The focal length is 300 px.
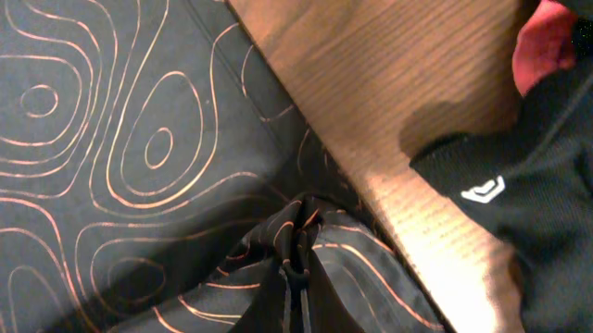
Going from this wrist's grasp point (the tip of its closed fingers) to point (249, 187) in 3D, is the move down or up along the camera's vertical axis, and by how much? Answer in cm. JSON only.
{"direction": "up", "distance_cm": 2.3}

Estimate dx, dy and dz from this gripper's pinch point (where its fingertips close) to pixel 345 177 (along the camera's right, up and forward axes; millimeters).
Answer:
(27, 29, 60)

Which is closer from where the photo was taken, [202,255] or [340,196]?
[340,196]

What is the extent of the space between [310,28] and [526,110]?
0.334 feet

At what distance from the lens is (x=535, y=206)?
116 mm

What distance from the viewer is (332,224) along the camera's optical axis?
0.470 feet

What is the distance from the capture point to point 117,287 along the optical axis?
0.633 ft

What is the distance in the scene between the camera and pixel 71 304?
203mm

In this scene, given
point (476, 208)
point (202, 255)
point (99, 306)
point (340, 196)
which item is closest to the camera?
point (476, 208)

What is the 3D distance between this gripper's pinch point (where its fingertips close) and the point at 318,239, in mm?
46

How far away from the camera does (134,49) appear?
175 millimetres

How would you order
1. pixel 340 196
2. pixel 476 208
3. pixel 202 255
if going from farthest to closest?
1. pixel 202 255
2. pixel 340 196
3. pixel 476 208

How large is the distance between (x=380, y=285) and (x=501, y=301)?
58mm

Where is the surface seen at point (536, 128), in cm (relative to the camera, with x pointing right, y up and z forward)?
(8.6, 1.3, 10.6)

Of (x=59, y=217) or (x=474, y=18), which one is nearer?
(x=474, y=18)

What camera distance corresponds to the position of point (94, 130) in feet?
0.612

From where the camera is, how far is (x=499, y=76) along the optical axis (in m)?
0.135

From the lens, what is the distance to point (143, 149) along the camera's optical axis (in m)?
0.180

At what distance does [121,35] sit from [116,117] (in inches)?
1.92

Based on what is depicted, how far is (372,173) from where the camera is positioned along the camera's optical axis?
152mm

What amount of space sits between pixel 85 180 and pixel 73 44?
0.279 feet

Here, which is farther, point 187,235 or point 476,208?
point 187,235

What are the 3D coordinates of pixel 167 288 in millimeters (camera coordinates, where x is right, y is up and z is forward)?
(-78, -76, 184)

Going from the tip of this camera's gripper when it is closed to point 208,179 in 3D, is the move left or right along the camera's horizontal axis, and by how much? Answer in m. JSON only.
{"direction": "left", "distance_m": 0.048}

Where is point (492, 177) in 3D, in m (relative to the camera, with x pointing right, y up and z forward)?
(0.075, -0.005, 0.113)

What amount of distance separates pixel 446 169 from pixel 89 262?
0.721ft

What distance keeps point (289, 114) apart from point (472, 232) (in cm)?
10.7
